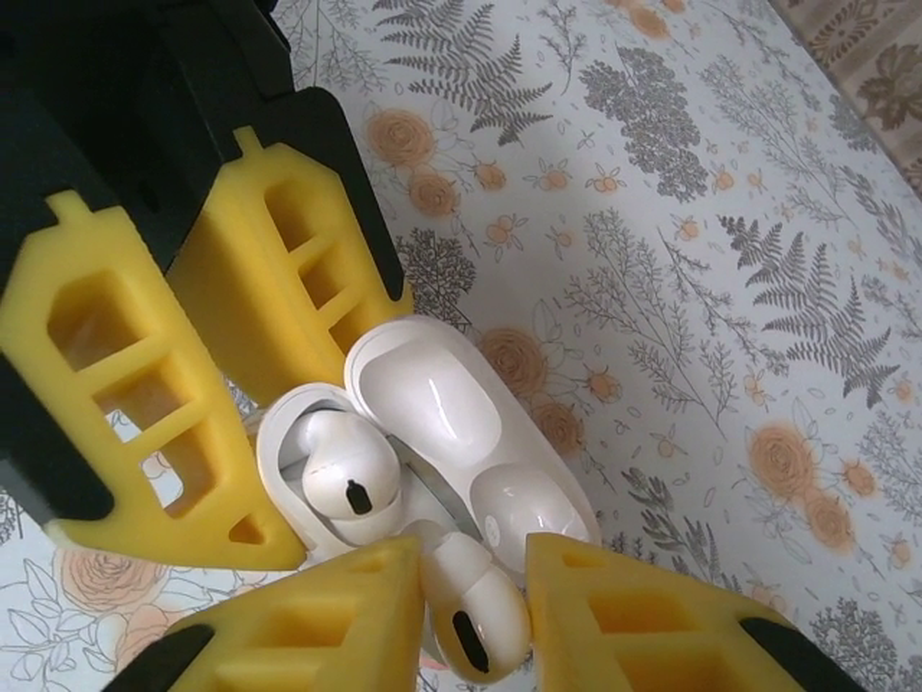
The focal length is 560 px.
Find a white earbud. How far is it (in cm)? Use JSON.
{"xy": [350, 482], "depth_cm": 8.1}
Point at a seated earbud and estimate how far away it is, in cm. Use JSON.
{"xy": [481, 626], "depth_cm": 8.5}
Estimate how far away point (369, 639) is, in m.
0.061
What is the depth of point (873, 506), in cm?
33.3
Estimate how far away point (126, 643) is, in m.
0.214
